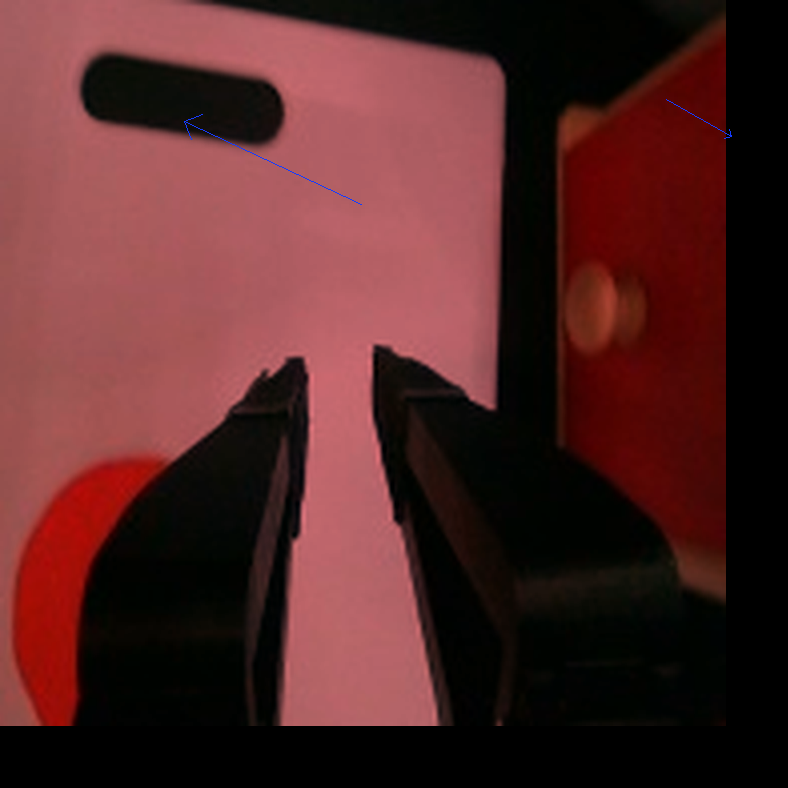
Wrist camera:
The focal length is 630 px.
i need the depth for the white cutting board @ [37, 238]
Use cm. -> 24.6
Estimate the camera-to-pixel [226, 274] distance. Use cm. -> 26.3
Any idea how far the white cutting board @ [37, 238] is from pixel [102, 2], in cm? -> 8.4
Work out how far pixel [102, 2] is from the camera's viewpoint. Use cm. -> 25.9
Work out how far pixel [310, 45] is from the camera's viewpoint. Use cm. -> 28.0
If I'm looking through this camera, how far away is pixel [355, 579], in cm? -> 26.7
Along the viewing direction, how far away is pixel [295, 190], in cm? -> 27.4
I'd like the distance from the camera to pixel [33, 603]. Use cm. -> 23.4
